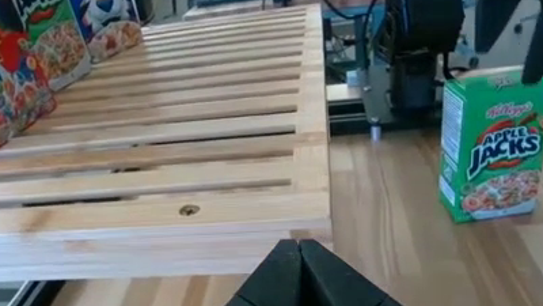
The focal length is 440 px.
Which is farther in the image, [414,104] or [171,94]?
[414,104]

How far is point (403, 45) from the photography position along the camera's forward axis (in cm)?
52.0

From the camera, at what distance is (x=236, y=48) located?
1.267 ft

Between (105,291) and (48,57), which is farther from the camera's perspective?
(105,291)

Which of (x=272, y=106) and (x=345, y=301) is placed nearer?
(x=345, y=301)

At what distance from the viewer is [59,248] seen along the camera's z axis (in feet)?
0.586

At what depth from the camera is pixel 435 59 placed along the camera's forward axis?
0.541 meters

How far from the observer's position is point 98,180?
0.211 m

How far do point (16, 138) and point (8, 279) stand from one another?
114 millimetres

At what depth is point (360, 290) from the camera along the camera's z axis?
0.248 feet

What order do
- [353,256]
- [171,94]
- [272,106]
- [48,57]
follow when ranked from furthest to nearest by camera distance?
[353,256] > [48,57] > [171,94] > [272,106]

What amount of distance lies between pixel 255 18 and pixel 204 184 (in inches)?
12.99

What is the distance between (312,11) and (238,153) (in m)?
0.300

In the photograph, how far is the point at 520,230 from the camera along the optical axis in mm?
379

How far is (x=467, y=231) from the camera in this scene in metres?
0.387

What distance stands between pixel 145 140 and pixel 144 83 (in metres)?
0.100

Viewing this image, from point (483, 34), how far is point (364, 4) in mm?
1229

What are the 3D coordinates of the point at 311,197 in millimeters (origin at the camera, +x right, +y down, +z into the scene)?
(16, 18, 173)

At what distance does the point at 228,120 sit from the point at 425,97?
0.376 meters

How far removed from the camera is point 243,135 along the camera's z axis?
0.778 ft

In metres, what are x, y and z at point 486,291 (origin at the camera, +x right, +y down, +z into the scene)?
(0.162, 0.104, 0.326)

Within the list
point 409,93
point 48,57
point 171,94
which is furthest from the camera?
point 409,93

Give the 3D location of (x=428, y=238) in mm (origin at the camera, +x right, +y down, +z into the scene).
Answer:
(138, 76, 387)
